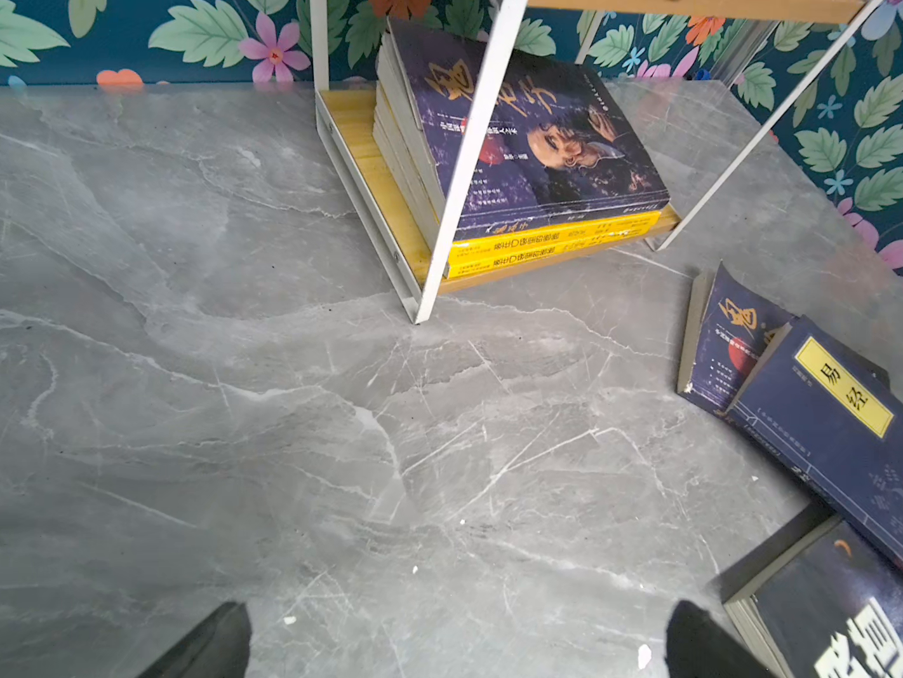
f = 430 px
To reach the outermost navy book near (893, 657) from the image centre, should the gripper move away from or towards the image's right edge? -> towards
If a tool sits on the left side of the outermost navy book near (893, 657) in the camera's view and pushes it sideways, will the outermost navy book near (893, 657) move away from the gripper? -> yes
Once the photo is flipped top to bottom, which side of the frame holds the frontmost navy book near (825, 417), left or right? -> right
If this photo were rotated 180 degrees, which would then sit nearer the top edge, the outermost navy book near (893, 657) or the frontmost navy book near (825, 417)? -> the outermost navy book
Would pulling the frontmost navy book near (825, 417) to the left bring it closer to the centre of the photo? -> yes
